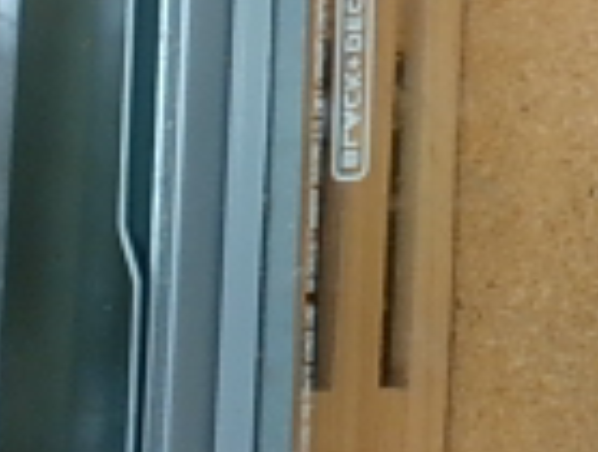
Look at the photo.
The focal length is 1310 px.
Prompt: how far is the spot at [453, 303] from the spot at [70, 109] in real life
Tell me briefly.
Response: Somewhere around 13.5 cm.

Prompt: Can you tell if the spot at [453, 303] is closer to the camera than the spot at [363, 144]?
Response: No.

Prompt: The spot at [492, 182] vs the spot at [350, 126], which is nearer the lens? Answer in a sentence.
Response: It looks like the spot at [350, 126] is nearer.

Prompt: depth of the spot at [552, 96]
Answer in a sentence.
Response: The camera is 33.7 cm from the spot at [552, 96].

